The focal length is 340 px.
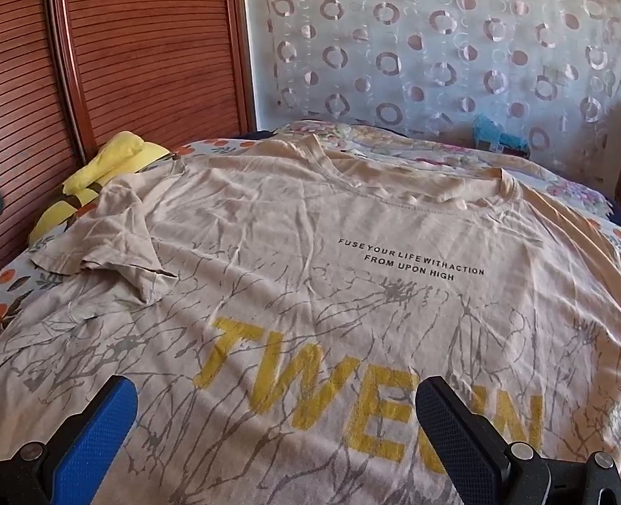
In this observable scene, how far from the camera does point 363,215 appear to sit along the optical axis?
0.302m

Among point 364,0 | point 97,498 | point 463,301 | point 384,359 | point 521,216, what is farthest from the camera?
point 364,0

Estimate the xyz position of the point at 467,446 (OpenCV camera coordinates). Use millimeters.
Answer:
(43, 49, 72)

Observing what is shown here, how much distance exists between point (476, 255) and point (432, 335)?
10.0cm

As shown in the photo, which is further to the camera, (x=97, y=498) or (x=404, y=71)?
(x=404, y=71)

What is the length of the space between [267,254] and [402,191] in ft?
0.523

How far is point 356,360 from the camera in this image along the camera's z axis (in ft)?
0.591

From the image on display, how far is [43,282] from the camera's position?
23.9 centimetres

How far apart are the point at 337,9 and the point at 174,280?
207.5 centimetres

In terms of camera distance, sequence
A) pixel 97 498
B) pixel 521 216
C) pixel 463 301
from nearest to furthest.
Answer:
pixel 97 498 → pixel 463 301 → pixel 521 216

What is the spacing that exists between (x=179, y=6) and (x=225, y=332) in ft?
3.659

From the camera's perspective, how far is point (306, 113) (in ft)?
7.062

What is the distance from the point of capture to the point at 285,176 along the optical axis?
36.7cm

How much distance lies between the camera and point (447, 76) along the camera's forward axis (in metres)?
1.660

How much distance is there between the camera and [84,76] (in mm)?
635

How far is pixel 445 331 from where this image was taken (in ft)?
0.639

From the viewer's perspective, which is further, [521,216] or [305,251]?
[521,216]

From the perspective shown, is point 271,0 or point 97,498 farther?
point 271,0

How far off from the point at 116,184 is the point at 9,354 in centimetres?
28.3

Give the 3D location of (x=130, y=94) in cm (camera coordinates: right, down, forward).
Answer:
(-48.6, -45.7, 79.1)

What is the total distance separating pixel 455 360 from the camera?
0.178m

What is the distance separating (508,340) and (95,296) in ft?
0.956

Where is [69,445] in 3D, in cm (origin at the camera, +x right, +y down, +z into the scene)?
(-5.7, 4.5, 5.7)
